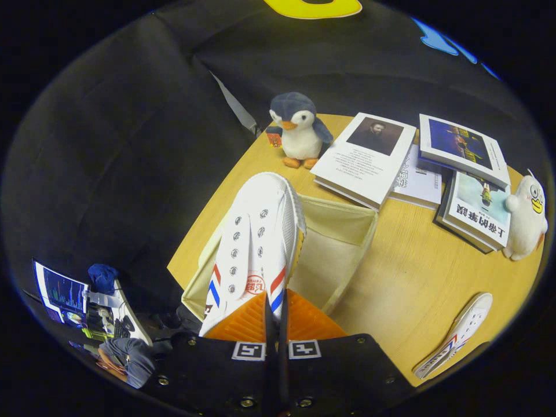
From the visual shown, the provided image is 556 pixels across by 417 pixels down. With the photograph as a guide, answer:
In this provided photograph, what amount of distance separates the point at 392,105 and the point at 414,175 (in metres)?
0.34

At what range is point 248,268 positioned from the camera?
0.460ft

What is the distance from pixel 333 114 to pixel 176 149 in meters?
0.69

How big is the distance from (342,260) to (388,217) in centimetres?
14.2

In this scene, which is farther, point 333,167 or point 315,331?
point 333,167

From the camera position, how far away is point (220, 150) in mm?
912

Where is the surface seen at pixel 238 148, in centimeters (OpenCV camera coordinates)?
(-21.9, -38.2, 99.2)

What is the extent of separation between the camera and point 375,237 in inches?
13.57

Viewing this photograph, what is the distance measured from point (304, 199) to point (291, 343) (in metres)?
0.23

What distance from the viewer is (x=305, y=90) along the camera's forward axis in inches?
23.59

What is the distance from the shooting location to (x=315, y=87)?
56.0 cm

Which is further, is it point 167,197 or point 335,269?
point 167,197

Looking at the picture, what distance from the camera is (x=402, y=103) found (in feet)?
1.37

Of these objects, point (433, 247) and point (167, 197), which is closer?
point (433, 247)

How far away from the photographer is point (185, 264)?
20.46 inches

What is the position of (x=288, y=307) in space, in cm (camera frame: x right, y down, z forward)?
(0.6, 7.1, 10.5)

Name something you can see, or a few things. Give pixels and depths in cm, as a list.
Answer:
- counter [421,278]: 25.8 cm
- open storage box [346,231]: 30.7 cm
- white shoe [256,243]: 14.8 cm

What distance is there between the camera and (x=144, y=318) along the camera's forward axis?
0.84 metres
